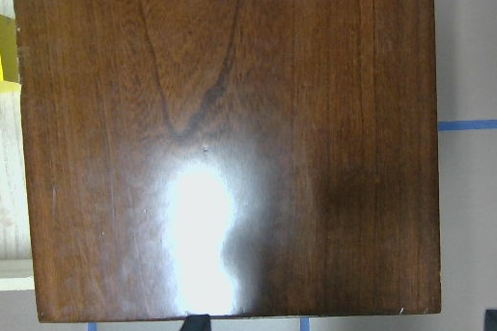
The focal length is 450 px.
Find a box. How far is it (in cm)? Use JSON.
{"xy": [230, 122], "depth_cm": 28.1}
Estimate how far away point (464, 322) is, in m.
0.504
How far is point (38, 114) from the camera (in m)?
0.283
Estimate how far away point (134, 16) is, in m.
0.278
